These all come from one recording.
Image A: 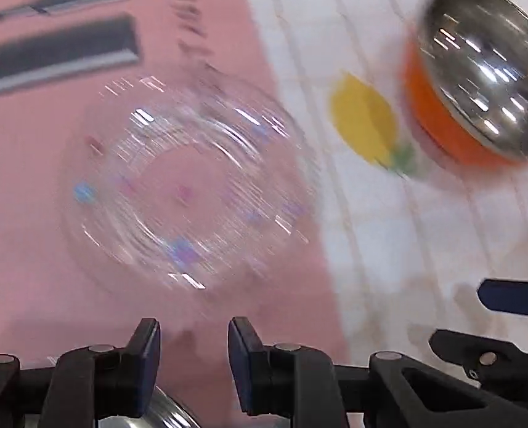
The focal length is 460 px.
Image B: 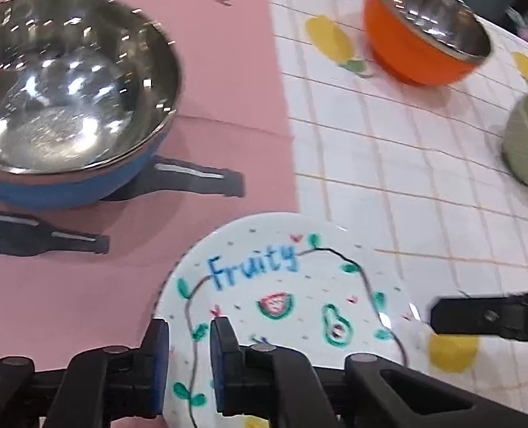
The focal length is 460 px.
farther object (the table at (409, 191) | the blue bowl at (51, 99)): the table
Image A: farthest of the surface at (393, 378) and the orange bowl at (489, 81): the orange bowl at (489, 81)
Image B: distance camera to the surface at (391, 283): 10.1in
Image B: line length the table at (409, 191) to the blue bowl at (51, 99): 10.1in
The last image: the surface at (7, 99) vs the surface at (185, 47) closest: the surface at (7, 99)
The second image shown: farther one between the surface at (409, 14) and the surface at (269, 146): the surface at (409, 14)
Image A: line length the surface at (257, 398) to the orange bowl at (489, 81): 11.4in
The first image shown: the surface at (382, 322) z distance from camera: 11.0in
